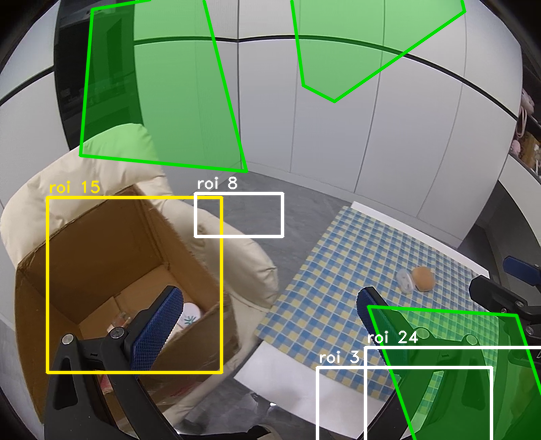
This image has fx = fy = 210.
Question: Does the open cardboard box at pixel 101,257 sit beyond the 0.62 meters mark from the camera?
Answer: no

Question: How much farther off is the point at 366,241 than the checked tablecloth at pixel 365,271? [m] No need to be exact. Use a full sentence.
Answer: Behind the checked tablecloth at pixel 365,271, at a greater camera distance, sits the point at 366,241, by 0.06 meters.

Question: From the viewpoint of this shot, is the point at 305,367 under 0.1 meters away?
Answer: no

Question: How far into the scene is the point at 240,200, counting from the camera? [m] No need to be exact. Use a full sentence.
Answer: The camera sees the point at 240,200 at a depth of 1.34 meters.

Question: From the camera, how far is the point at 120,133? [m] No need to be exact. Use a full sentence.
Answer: In camera coordinates, the point at 120,133 has a depth of 0.39 meters.

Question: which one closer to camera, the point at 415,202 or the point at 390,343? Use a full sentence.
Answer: Looking at the point at 415,202 and the point at 390,343, the camera sits closer to the point at 390,343.

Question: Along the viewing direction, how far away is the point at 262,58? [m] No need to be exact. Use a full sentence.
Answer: The distance from the camera to the point at 262,58 is 0.98 meters.

